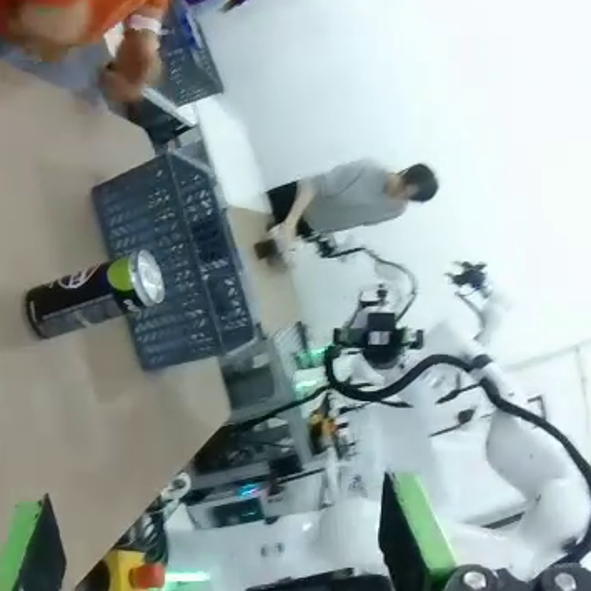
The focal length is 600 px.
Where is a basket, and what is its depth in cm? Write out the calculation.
Position in the image: (158, 208)
Endpoints: (146, 163), (202, 357)
Apparent size = sqrt((202 - 146)^2 + (357 - 163)^2) = 202 px
Actual size ≈ 27.8 cm
Depth = focal length * actual size / apparent size = 600 * 27.8 / 202 = 82.6 cm
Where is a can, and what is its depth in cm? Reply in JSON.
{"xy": [112, 288], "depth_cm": 56.7}
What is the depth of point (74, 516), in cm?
58.4
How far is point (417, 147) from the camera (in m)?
3.85
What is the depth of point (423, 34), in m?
3.63
